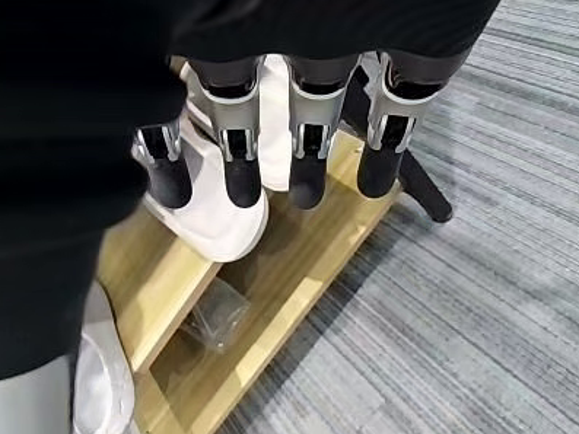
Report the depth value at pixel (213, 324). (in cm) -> around 68.5cm
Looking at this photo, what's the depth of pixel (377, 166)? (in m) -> around 0.168m
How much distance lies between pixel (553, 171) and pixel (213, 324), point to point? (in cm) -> around 51.1cm
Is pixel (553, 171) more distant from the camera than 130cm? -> no
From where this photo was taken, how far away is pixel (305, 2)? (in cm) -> around 7.3cm
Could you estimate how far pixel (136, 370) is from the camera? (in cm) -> around 48.2cm
